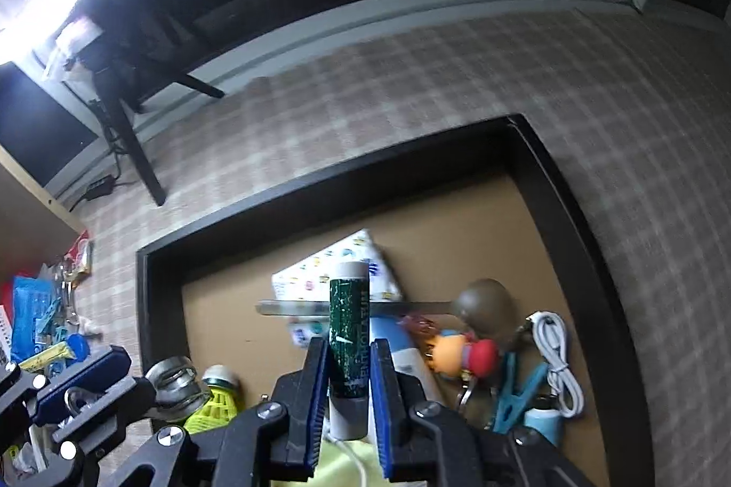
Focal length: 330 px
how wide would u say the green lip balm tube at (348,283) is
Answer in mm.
About 14 mm.
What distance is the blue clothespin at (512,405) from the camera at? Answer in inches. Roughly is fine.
About 7 in.
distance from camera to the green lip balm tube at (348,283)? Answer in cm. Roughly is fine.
About 12 cm.
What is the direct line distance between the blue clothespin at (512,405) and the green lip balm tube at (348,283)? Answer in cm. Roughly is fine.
About 15 cm.
